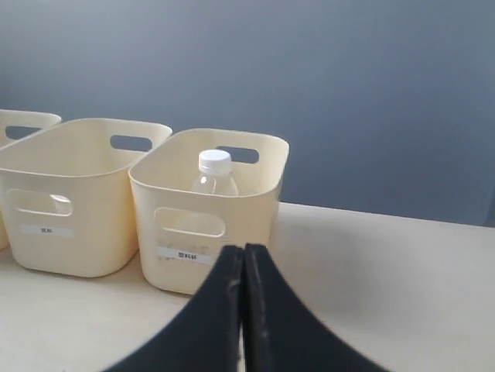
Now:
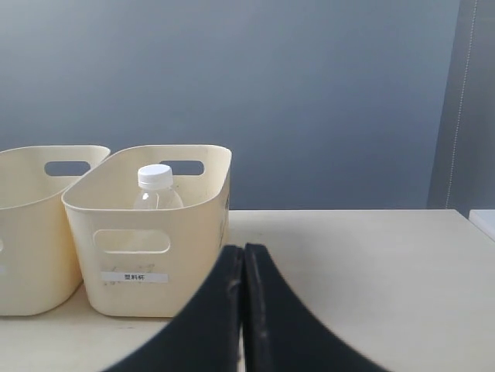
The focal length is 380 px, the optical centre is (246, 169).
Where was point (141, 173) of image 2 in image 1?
[201, 157]
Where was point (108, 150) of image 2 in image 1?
[170, 130]
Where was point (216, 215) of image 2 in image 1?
[269, 207]
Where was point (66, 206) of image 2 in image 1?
[132, 181]
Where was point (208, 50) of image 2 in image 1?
[274, 39]
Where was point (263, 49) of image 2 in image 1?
[330, 42]
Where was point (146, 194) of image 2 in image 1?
[204, 178]
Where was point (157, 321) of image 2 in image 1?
hidden
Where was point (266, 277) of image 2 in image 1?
on the gripper
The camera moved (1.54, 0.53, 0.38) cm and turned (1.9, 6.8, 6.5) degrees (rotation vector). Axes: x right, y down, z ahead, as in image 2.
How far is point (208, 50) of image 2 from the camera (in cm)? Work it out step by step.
In image 1: (274, 39)
Lens distortion: small
Without the rotation = (274, 39) rotated by (-1.9, -6.8, -6.5) degrees = (215, 53)
Shift in x = 215 - 208 = 7 px, too small to triangulate
Depth ≈ 91.5 cm
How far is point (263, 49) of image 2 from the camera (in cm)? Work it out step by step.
In image 1: (330, 42)
Lens distortion: small
Without the rotation = (330, 42) rotated by (-1.9, -6.8, -6.5) degrees = (269, 52)
Shift in x = 269 - 263 = 6 px, too small to triangulate
Depth ≈ 91.6 cm
